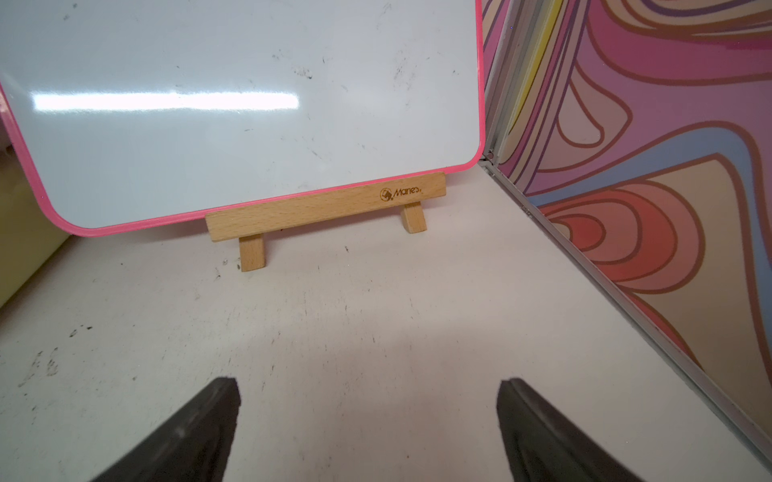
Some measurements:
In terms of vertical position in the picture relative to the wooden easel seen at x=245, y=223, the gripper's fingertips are further down.
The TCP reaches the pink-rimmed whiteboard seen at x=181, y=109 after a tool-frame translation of 13.6 cm to the left, 8.0 cm up and 14.5 cm forward.
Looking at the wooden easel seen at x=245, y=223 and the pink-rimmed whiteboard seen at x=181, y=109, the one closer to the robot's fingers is the wooden easel.
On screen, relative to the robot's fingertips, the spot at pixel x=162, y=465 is lower.
